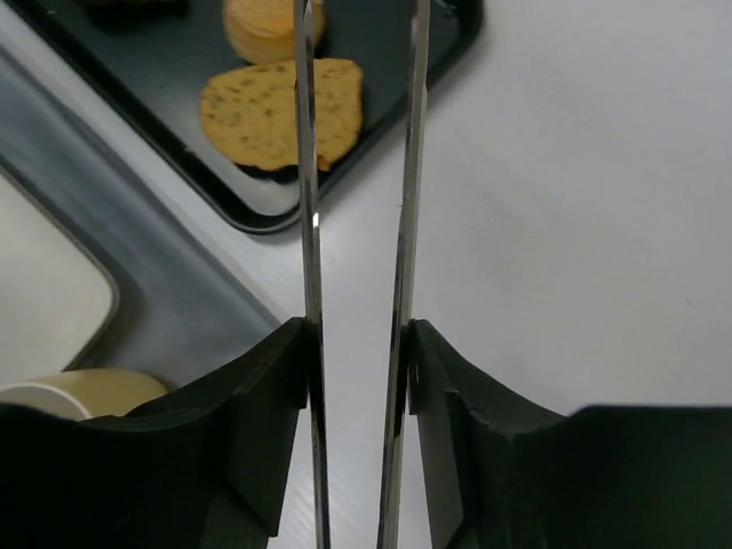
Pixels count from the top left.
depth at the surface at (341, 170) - 0.30 metres
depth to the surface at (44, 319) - 0.31 metres
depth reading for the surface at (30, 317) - 0.31 metres
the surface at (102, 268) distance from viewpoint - 0.29 metres
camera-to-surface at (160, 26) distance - 0.33 metres
